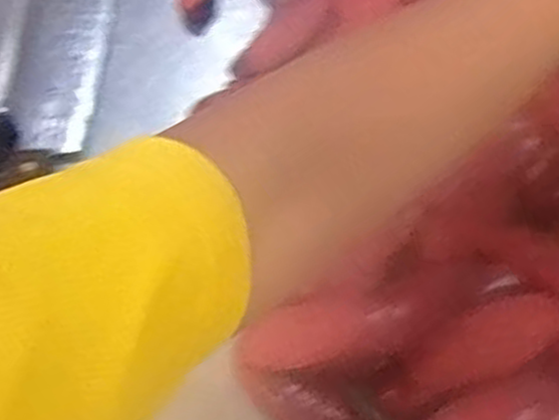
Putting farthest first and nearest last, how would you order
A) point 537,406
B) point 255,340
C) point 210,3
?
point 210,3, point 255,340, point 537,406

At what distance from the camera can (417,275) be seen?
1.421 feet

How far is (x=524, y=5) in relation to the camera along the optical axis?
0.31 m

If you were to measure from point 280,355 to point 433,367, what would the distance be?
85 mm

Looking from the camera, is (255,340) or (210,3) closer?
(255,340)

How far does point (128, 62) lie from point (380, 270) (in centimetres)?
28.0

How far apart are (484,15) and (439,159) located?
2.37 inches

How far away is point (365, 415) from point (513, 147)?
0.16 m

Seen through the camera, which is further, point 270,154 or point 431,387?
point 431,387

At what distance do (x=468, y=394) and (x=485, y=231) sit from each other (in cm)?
8.4

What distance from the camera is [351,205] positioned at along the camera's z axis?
0.30 metres

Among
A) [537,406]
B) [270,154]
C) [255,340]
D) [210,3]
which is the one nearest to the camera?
[270,154]

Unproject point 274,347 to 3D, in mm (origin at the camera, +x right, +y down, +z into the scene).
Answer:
(-2, 75, 454)

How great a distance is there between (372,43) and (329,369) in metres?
0.21

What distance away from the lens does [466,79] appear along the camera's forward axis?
297 mm

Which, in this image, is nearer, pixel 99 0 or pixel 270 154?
pixel 270 154

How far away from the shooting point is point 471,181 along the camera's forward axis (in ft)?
1.39

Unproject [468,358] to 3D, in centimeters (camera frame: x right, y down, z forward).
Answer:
(9.9, 7.7, 41.8)

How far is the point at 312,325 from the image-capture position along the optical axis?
44.7cm

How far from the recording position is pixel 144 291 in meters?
0.24

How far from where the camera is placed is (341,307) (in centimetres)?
44.2

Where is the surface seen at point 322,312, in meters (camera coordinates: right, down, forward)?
(0.024, 0.056, 0.445)

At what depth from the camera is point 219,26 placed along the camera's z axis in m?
0.61
